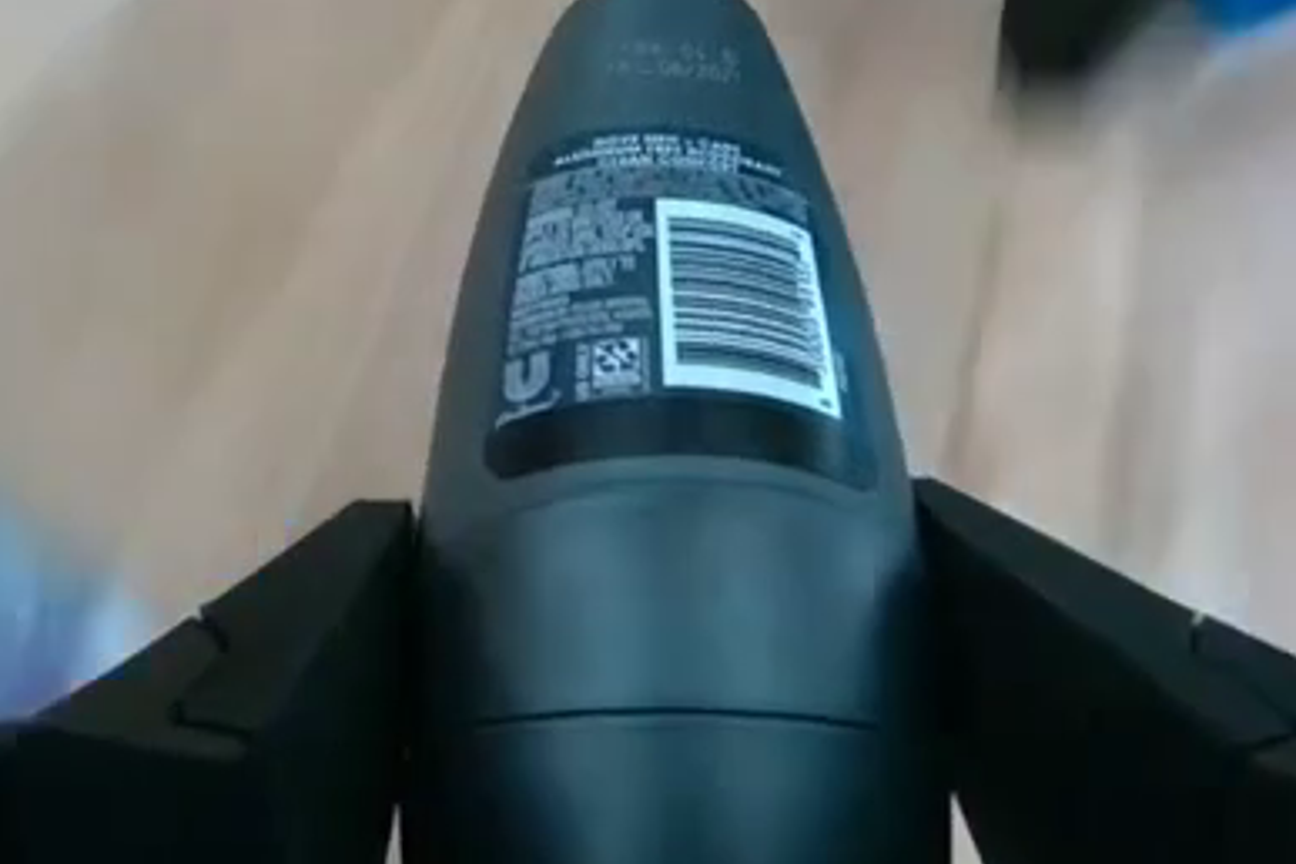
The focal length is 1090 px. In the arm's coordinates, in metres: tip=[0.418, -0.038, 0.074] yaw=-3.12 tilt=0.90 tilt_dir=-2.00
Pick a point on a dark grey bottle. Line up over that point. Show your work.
Dark grey bottle: at (674, 370)
Where the gripper would land: (662, 520)
Offset right in the picture ≈ -0.013 m
Offset up in the picture ≈ 0.005 m
Picture right, in the arm's axes = (cos(yaw), sin(yaw)) = (cos(-3.12), sin(-3.12)) = (-1.000, -0.022)
Picture up, in the arm's axes = (-sin(yaw), cos(yaw)) = (0.022, -1.000)
Move = offset right × picture right + offset up × picture up = -0.013 × (-1.000, -0.022) + 0.005 × (0.022, -1.000) = (0.013, -0.005) m
New position = tip + move = (0.418, -0.038) + (0.013, -0.005) = (0.431, -0.043) m
Length of the move = √(0.013² + (-0.005)²) = 0.014 m
Lined up before the move (within 0.02 m)? 0.014 < 0.02, so yes
